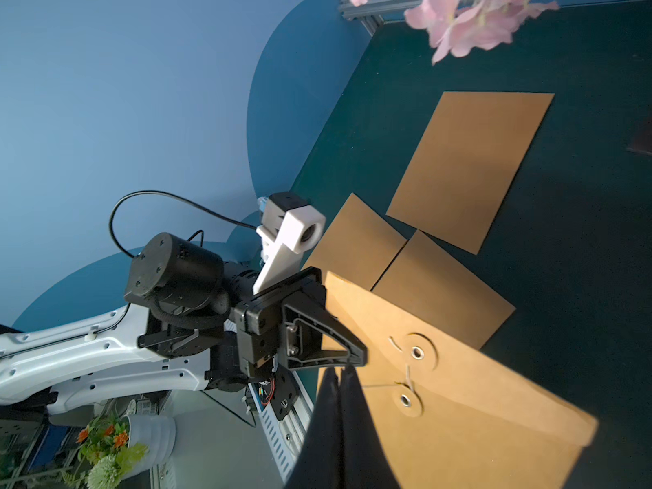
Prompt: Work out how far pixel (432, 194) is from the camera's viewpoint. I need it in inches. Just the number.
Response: 17.7

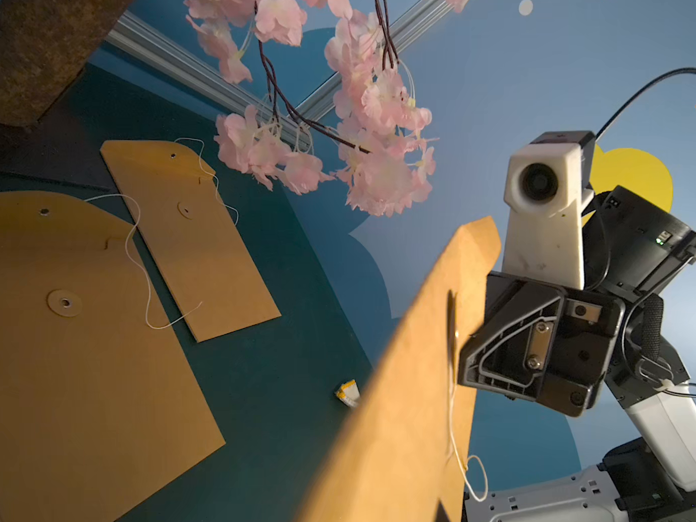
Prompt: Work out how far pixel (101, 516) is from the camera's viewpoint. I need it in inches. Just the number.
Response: 9.9

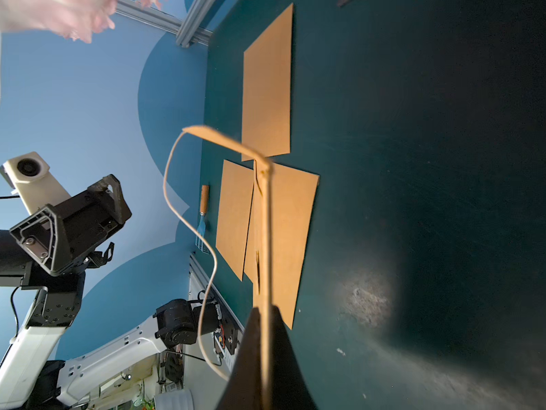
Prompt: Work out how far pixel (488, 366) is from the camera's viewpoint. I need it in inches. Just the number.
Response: 7.5

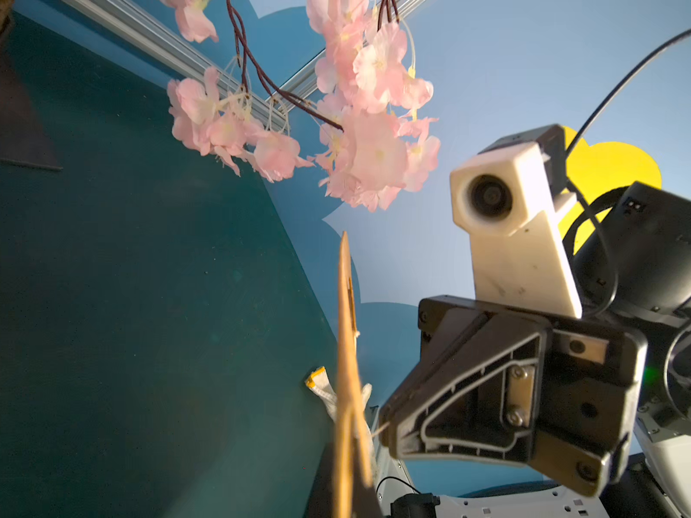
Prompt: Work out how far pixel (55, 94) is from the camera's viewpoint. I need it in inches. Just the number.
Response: 12.4

